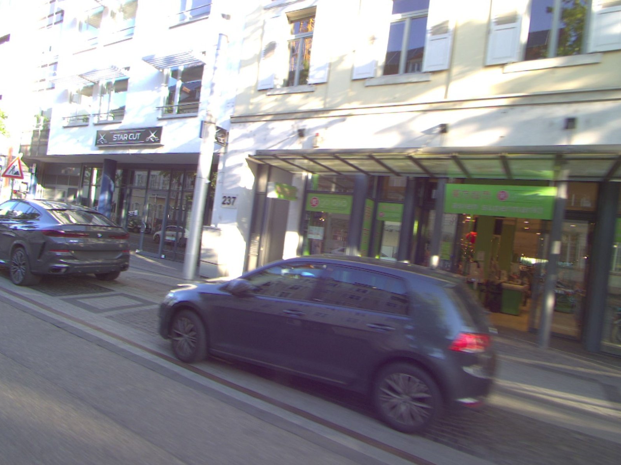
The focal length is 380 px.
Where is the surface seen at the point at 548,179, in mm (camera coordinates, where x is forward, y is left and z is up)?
(7223, -4460, 948)

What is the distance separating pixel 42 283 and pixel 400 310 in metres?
7.89

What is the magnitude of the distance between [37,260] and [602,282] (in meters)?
10.8

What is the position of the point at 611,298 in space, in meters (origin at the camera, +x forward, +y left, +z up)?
(7.18, -5.66, -1.20)

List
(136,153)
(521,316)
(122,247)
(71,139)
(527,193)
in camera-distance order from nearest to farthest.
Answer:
(527,193), (122,247), (521,316), (136,153), (71,139)

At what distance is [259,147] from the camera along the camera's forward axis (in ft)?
35.2

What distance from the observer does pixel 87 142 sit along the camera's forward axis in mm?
15484

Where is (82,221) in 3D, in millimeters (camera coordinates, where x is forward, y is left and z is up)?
(8016, 4764, 233)

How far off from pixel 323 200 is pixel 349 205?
0.74 metres

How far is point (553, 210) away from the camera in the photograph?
7254 millimetres

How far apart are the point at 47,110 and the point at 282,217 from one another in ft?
52.1

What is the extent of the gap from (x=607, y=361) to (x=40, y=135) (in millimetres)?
22592

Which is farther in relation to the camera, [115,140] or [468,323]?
[115,140]

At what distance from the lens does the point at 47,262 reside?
727 centimetres

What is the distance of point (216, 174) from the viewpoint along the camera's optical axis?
37.4 ft

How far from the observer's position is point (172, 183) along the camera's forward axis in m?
14.8

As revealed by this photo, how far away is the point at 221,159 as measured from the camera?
37.6 ft

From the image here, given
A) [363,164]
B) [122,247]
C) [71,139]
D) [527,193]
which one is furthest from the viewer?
[71,139]

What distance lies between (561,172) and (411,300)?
446cm

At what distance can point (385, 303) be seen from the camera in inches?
143

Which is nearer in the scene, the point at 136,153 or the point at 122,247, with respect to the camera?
the point at 122,247

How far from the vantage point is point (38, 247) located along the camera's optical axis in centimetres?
729

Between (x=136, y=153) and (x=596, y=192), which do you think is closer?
(x=596, y=192)
